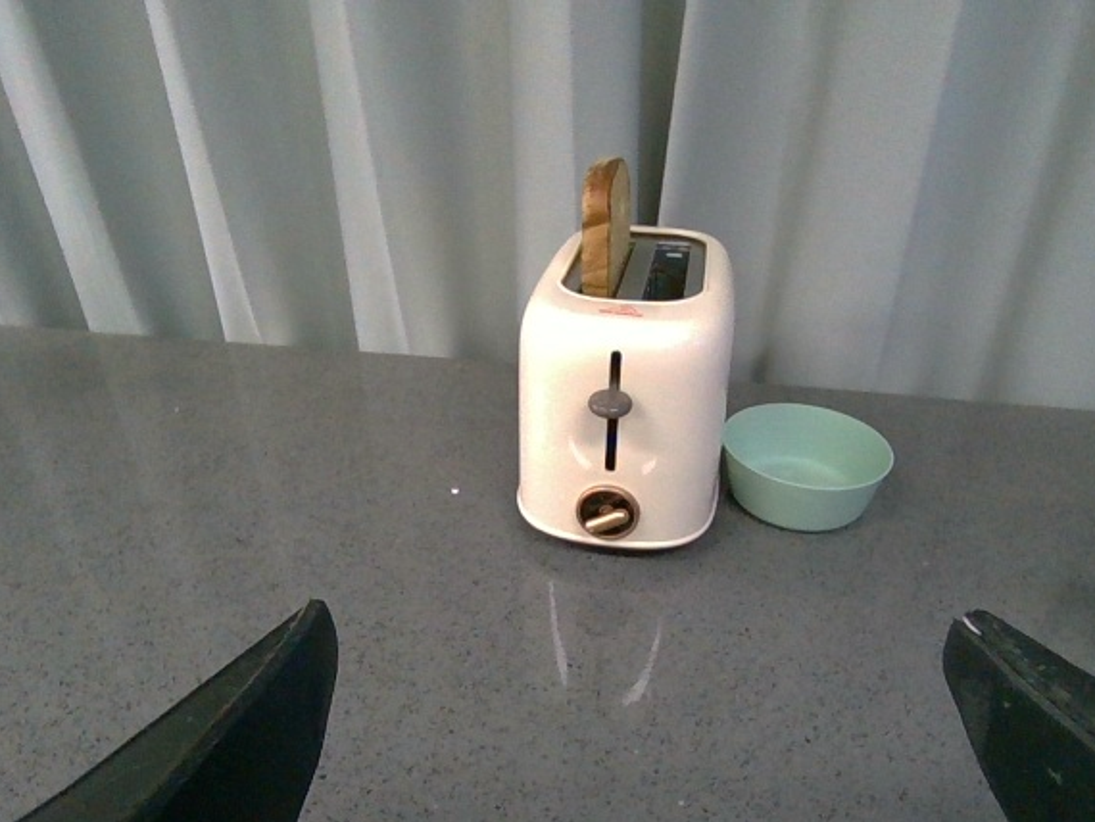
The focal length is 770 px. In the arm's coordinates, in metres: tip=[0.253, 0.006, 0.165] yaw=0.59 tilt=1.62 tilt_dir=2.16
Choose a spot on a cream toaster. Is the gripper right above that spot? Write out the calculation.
Cream toaster: pixel (625, 373)
Going straight down, the gripper lands: below the picture
Error right in the picture ~ 0.029 m
Error up in the picture ~ 0.324 m
Picture right, in the arm's axes = (cos(yaw), sin(yaw)) = (cos(0.59), sin(0.59)) = (0.831, 0.556)
Picture up, in the arm's axes = (-sin(yaw), cos(yaw)) = (-0.556, 0.831)
Move = error right * picture right + error up * picture up = 0.029 * (0.831, 0.556) + 0.324 * (-0.556, 0.831) = (-0.156, 0.285) m
Goal = tip + move = (0.253, 0.006) + (-0.156, 0.285) = (0.097, 0.291) m
Distance to move = sqrt((-0.156)**2 + 0.285**2) = 0.325 m
Lined up (within 0.02 m)? 0.325 >= 0.02, so no
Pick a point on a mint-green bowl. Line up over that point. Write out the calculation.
Mint-green bowl: pixel (817, 490)
Going straight down, the gripper lands: below the picture
Error right in the picture ~ 0.161 m
Error up in the picture ~ 0.353 m
Picture right, in the arm's axes = (cos(yaw), sin(yaw)) = (cos(0.59), sin(0.59)) = (0.831, 0.556)
Picture up, in the arm's axes = (-sin(yaw), cos(yaw)) = (-0.556, 0.831)
Move = error right * picture right + error up * picture up = 0.161 * (0.831, 0.556) + 0.353 * (-0.556, 0.831) = (-0.062, 0.383) m
Goal = tip + move = (0.253, 0.006) + (-0.062, 0.383) = (0.191, 0.389) m
Distance to move = sqrt((-0.062)**2 + 0.383**2) = 0.388 m
Lined up already (within 0.02 m)? 0.388 >= 0.02, so no
